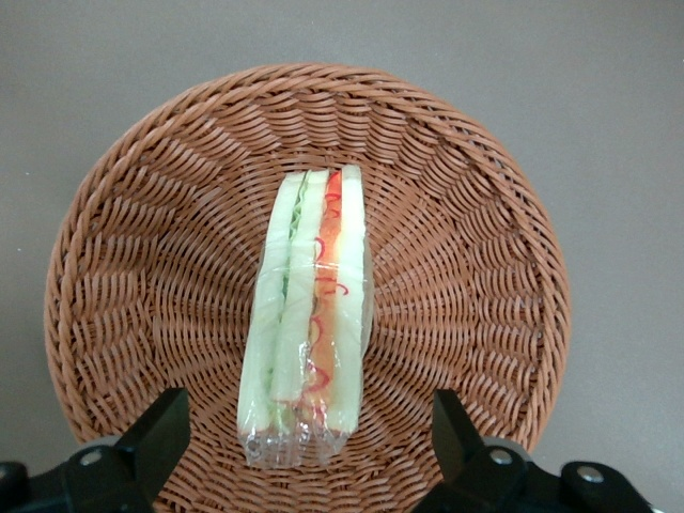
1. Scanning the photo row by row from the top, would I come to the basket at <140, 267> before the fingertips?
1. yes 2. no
1
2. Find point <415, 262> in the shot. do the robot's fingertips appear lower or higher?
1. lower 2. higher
1
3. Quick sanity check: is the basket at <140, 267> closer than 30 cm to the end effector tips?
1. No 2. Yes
2
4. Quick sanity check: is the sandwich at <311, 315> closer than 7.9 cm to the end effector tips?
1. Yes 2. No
1
